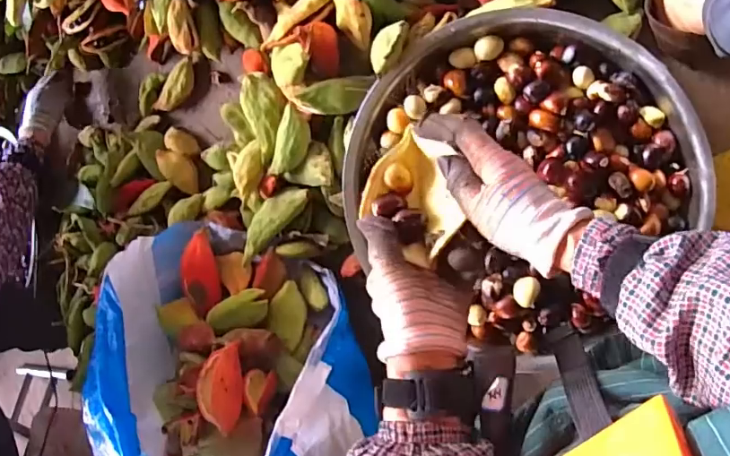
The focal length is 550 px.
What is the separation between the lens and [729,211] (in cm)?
49.5

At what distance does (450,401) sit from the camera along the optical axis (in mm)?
372

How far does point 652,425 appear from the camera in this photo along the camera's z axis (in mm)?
249

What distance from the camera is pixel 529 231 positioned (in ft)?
1.21

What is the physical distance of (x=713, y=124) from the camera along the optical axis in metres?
0.50

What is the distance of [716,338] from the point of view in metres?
0.26

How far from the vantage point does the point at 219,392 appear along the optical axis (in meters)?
0.63

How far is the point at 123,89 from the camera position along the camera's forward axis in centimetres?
78.4

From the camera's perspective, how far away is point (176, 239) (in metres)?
0.67
